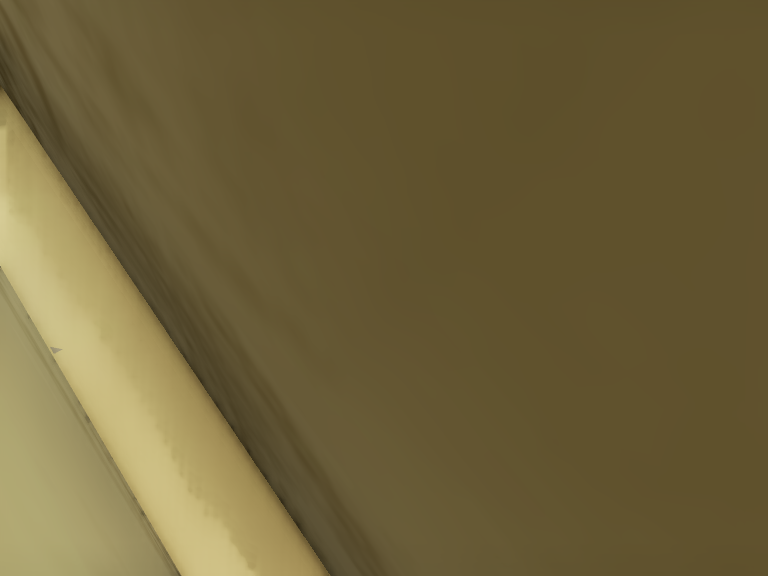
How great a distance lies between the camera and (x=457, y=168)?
193mm

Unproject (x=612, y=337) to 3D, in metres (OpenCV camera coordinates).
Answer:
(0.065, 0.014, 0.174)

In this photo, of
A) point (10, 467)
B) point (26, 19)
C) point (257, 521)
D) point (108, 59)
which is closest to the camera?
point (10, 467)

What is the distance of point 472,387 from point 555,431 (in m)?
0.043

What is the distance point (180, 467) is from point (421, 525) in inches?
23.48

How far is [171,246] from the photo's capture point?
2.033 feet

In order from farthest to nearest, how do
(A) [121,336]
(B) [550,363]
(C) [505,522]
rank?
(A) [121,336]
(C) [505,522]
(B) [550,363]

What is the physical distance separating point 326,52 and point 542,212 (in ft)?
0.338

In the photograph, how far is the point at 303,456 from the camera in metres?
0.603

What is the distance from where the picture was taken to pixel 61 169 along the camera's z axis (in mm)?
1069

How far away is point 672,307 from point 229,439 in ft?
2.829

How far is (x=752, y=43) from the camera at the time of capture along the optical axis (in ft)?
0.357

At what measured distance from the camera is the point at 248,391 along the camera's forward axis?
2.197ft

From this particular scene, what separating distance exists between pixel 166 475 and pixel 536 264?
836 mm

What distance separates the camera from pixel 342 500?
1.833 ft

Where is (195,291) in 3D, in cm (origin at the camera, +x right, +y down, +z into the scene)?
(-19.6, 0.4, 63.4)

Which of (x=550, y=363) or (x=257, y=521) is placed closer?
(x=550, y=363)

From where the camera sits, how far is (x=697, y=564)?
19.3 cm

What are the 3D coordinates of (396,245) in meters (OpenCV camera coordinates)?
(0.005, -0.017, 0.248)

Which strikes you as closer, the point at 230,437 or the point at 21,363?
the point at 21,363

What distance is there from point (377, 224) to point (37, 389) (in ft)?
1.163

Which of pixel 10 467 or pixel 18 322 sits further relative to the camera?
pixel 18 322

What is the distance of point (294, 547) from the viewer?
0.865 meters
